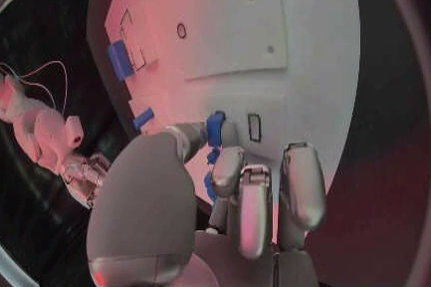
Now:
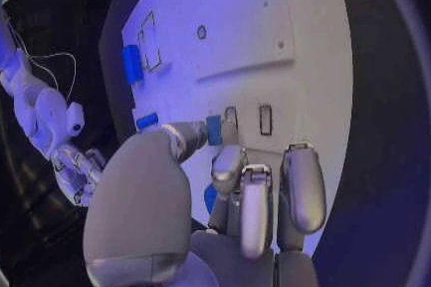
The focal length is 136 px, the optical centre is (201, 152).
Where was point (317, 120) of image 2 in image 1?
[310, 131]
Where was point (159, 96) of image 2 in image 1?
[152, 91]
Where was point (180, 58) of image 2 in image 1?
[165, 56]
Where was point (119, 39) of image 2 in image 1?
[104, 34]
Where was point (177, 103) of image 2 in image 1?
[169, 100]
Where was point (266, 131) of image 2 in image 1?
[255, 137]
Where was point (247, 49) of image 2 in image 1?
[233, 52]
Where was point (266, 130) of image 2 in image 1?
[255, 136]
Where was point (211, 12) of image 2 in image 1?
[189, 7]
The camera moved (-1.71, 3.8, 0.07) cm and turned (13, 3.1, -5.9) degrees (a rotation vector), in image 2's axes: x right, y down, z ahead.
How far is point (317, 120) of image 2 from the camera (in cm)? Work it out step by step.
Match in image 1: (310, 131)
Lens distortion: too large to triangulate
Depth ≈ 9.0 cm
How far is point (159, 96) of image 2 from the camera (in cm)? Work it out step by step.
Match in image 1: (152, 91)
Lens distortion: too large to triangulate
Depth ≈ 23.1 cm
